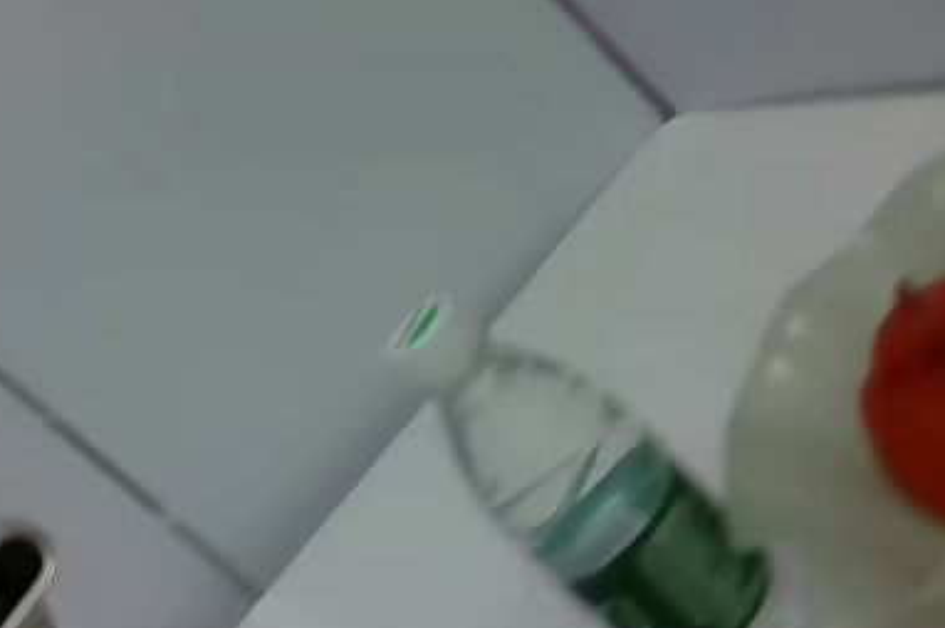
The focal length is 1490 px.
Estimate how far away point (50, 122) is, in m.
0.876
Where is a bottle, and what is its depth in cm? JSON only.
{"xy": [565, 466], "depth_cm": 49.1}
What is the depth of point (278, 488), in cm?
93.7
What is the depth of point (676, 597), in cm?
49.9
